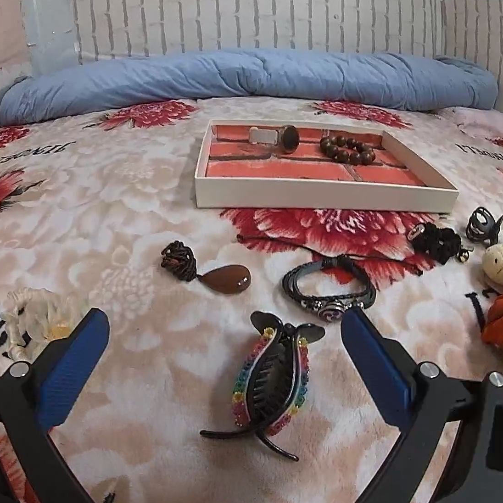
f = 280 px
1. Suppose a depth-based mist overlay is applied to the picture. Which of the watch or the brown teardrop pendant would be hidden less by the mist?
The brown teardrop pendant.
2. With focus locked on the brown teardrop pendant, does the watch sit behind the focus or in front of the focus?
Behind the focus.
